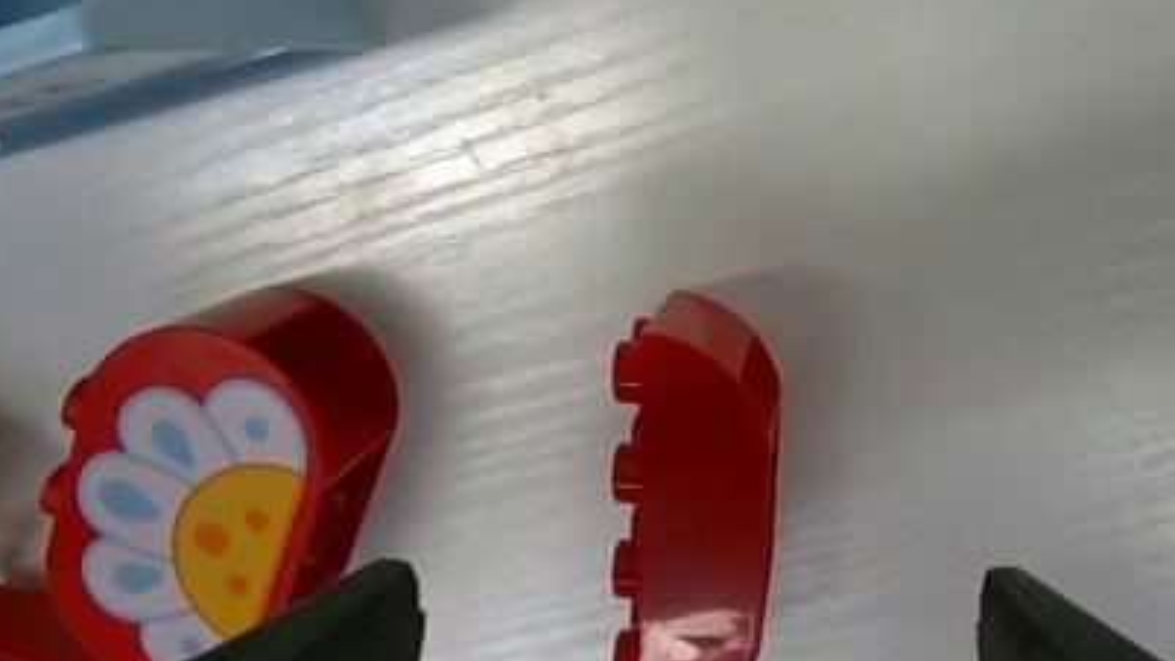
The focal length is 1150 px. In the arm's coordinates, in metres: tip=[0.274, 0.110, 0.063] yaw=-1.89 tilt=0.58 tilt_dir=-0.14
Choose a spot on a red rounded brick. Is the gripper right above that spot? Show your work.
Red rounded brick: pixel (217, 498)
Going straight down, the gripper lands at: (716, 533)
Error right in the image ≈ -0.076 m
Error up in the image ≈ 0.003 m
Image right, in the arm's axes = (cos(yaw), sin(yaw)) = (cos(-1.89), sin(-1.89)) = (-0.314, -0.949)
Image up, in the arm's axes = (-sin(yaw), cos(yaw)) = (0.949, -0.314)
Move = error right · image right + error up · image up = -0.076 · (-0.314, -0.949) + 0.003 · (0.949, -0.314) = (0.027, 0.071) m
Target = tip + move = (0.274, 0.110) + (0.027, 0.071) = (0.301, 0.181) m
Distance to move = √(0.027² + 0.071²) = 0.076 m
Lined up (within 0.02 m)? 0.076 ≥ 0.02, so no
